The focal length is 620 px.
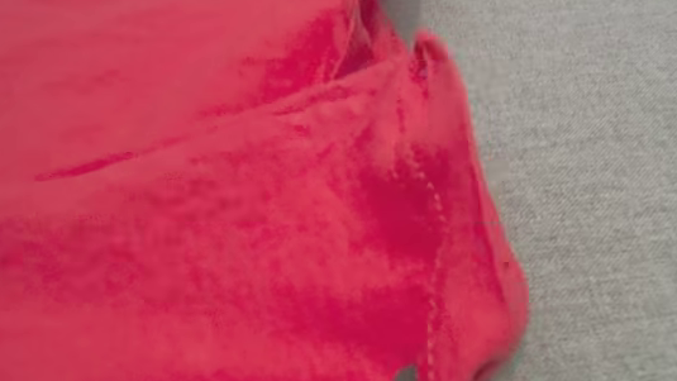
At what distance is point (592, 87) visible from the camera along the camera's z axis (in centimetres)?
16.9

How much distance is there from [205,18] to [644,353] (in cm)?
15.9

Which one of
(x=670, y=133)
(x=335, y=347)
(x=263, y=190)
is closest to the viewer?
(x=335, y=347)

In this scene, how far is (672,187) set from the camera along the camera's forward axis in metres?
0.14

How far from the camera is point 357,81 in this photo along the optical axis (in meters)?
0.15

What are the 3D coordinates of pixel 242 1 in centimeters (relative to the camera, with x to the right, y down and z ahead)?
(-2.8, -5.6, 21.0)

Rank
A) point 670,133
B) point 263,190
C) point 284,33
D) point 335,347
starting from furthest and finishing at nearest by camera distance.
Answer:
point 284,33
point 670,133
point 263,190
point 335,347

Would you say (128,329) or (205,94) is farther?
(205,94)

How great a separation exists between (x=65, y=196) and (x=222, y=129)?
0.03m

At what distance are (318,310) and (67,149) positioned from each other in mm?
81

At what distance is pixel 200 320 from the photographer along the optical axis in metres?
0.11

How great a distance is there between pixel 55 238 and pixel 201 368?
0.136 feet

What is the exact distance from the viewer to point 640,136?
5.93 inches

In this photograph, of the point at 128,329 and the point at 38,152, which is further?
the point at 38,152

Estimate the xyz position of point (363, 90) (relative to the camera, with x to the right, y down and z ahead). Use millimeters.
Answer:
(6, -22, 147)

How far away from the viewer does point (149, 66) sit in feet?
0.61

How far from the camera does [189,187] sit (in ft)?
0.42

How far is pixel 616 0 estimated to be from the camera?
0.685 ft

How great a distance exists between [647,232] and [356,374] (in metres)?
0.07

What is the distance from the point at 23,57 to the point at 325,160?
0.360 feet

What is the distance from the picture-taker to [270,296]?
0.368ft

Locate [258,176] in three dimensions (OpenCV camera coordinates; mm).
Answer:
(-15, -2, 129)
